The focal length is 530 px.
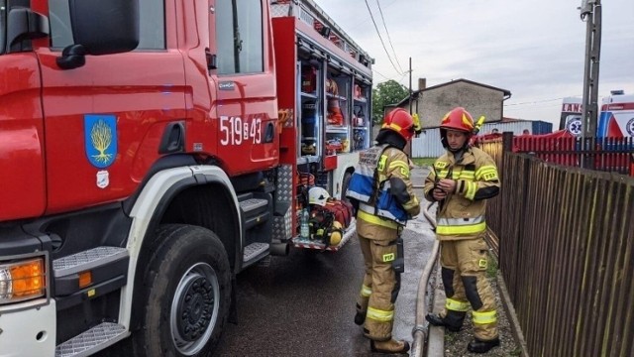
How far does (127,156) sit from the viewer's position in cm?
274

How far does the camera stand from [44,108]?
2260 millimetres

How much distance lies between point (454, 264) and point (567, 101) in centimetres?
1804

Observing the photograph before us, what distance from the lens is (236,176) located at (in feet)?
13.2

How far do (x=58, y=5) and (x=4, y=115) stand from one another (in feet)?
2.07

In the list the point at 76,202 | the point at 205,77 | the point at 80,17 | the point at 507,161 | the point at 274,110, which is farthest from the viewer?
the point at 507,161

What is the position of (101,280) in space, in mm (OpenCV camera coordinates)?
(-1006, 474, 2490)

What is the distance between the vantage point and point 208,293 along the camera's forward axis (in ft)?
11.1

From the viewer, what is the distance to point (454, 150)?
3.95 meters

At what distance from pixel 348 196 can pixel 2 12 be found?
2.56 meters

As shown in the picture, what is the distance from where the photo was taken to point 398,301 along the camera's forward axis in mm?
4953

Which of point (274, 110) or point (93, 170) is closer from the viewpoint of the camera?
point (93, 170)

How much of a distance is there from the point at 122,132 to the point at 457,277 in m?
2.66

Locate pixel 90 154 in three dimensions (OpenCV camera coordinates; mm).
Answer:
(-1064, -114, 2508)

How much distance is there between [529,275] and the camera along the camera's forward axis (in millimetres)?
3668

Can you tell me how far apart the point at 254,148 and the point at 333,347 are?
1613 mm

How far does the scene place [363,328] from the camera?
13.8 ft

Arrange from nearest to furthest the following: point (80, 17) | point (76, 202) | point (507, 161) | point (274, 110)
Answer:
1. point (80, 17)
2. point (76, 202)
3. point (274, 110)
4. point (507, 161)

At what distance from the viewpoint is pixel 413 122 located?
396 centimetres

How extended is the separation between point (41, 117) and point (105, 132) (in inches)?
14.7

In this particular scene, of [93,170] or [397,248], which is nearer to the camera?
[93,170]

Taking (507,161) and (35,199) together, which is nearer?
(35,199)

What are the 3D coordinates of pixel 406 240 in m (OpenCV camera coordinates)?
(1.29, 0.89, 7.65)
